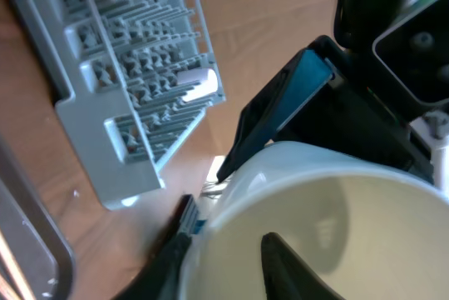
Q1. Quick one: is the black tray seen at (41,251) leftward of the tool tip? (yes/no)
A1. Yes.

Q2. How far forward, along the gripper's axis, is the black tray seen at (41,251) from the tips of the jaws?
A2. ~13.9 cm.

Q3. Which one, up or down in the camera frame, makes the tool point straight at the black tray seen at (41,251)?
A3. Down.

